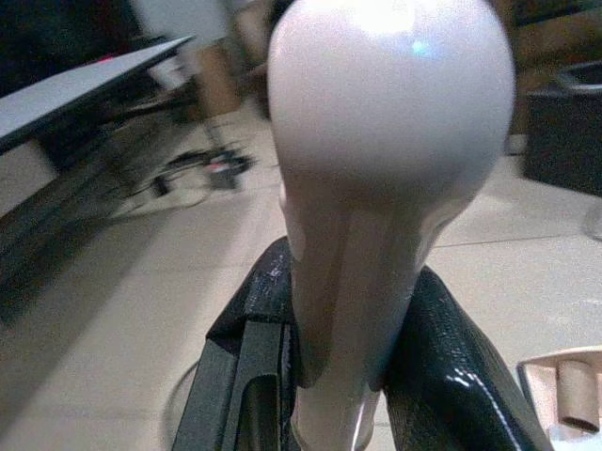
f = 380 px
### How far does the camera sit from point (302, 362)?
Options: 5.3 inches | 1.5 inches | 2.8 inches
2.8 inches

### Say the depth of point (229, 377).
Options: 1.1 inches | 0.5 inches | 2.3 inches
2.3 inches

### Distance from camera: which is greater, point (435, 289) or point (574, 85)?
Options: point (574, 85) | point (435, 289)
point (574, 85)

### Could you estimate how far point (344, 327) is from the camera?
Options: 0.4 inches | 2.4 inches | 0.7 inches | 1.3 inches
2.4 inches

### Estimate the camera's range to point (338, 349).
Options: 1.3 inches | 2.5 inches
2.5 inches

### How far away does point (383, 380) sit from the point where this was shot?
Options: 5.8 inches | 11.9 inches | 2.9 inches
2.9 inches

